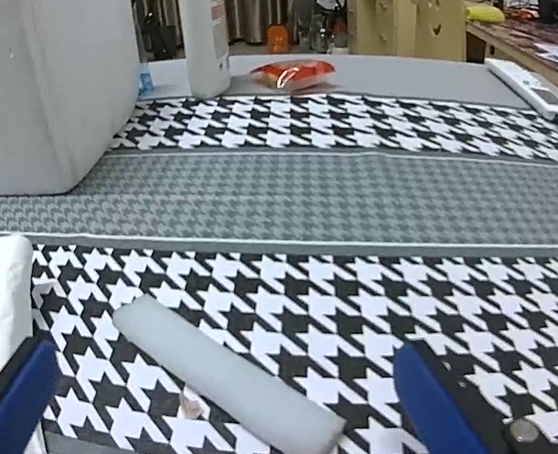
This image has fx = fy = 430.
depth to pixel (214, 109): 0.390 m
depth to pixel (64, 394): 0.150 m
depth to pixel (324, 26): 2.925 m
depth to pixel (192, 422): 0.145 m
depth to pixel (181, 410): 0.149 m
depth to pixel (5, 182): 0.267 m
